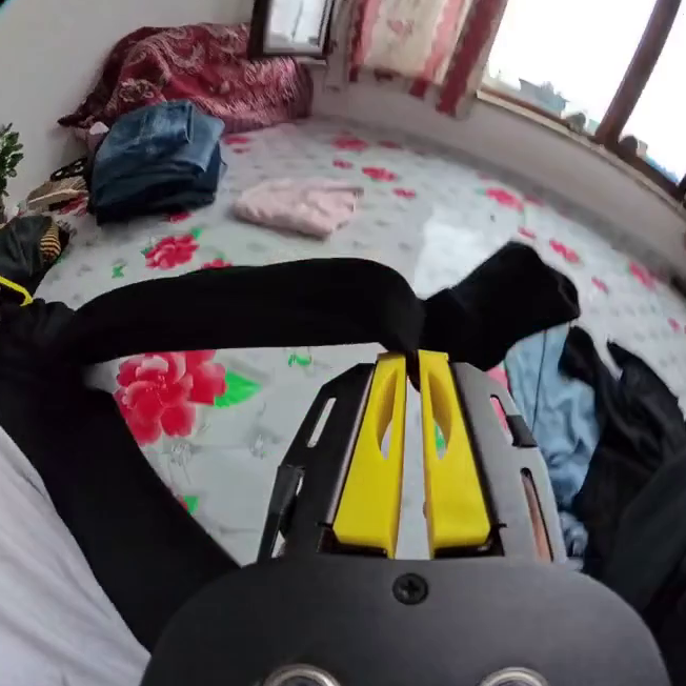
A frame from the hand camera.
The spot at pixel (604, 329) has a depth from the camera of 0.605 metres.
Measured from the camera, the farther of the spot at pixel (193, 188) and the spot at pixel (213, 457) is the spot at pixel (193, 188).
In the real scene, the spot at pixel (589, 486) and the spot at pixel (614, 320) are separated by 0.642 metres, point to point.
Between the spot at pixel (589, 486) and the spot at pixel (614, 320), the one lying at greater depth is the spot at pixel (614, 320).
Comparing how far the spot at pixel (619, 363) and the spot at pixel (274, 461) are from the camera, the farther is the spot at pixel (619, 363).
